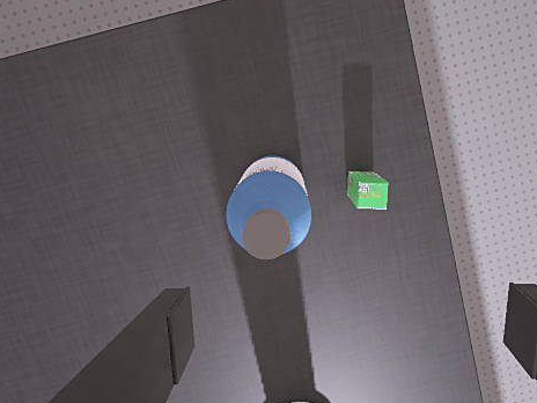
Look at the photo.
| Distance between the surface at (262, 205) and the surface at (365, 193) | 12.0 centimeters |
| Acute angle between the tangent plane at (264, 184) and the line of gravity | 29° |
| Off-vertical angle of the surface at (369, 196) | 90° |
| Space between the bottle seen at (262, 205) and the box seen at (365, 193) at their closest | 4.5 centimeters |
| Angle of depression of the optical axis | 77° |
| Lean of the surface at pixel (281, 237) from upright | 90° |
